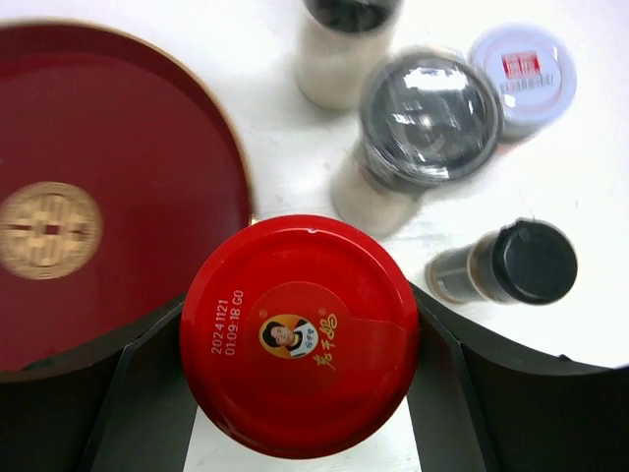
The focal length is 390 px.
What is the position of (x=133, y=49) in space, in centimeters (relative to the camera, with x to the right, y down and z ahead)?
(-13.5, -14.0, 28.1)

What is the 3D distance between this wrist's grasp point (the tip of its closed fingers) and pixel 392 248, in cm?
15.0

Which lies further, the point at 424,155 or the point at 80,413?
the point at 424,155

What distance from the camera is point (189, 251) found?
0.899 feet

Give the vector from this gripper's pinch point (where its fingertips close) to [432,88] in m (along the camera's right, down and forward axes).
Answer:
(0.054, -0.083, 0.014)

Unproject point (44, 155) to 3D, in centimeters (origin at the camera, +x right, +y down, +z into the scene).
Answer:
(-20.0, -6.2, 28.1)

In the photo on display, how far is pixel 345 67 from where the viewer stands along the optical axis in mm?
245

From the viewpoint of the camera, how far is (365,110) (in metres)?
0.161

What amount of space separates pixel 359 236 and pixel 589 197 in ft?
0.919

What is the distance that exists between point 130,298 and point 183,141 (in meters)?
0.120

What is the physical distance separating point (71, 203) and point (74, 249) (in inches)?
1.34

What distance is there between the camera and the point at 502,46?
0.210 metres

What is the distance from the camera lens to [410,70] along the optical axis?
16.4 centimetres

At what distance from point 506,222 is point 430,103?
169 millimetres

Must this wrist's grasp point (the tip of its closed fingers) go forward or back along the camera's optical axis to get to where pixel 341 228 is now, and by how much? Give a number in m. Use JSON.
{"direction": "back", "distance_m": 0.040}

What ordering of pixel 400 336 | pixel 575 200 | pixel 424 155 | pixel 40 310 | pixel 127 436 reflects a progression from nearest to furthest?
pixel 127 436
pixel 400 336
pixel 424 155
pixel 40 310
pixel 575 200

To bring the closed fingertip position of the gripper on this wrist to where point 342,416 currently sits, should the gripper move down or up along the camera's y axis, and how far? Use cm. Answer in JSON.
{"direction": "down", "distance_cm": 2.7}

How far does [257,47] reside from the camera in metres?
0.308

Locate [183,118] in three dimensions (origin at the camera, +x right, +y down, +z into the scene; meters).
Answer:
(-0.100, -0.091, 0.291)

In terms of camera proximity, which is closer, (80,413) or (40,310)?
(80,413)

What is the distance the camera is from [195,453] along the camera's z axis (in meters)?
0.255

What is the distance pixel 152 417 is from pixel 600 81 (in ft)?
1.305

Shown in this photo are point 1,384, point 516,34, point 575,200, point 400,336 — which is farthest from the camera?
point 575,200

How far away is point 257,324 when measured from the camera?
0.340ft

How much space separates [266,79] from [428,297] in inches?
9.67

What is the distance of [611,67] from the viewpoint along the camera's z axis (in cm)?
32.1

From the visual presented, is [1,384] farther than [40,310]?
No
